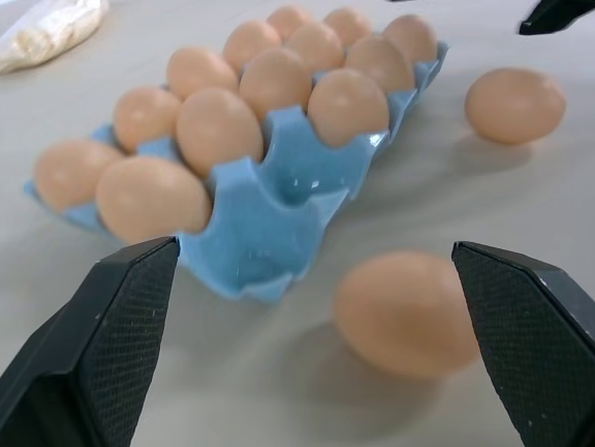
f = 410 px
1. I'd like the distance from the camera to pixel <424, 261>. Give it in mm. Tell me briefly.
Seen from the camera, pixel <424, 261> lies at a depth of 128 mm.
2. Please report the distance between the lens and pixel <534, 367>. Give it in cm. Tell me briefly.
Measured from the camera, pixel <534, 367> is 7.0 cm away.
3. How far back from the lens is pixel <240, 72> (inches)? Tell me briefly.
Along the camera's viewing axis, pixel <240, 72> is 9.9 in out.
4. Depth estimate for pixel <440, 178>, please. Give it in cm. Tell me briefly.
In camera coordinates, pixel <440, 178> has a depth of 22.0 cm.
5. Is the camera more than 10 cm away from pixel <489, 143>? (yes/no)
yes
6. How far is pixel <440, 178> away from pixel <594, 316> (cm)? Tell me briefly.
Measured in 3D, the distance from pixel <440, 178> to pixel <594, 316> is 16.4 cm.
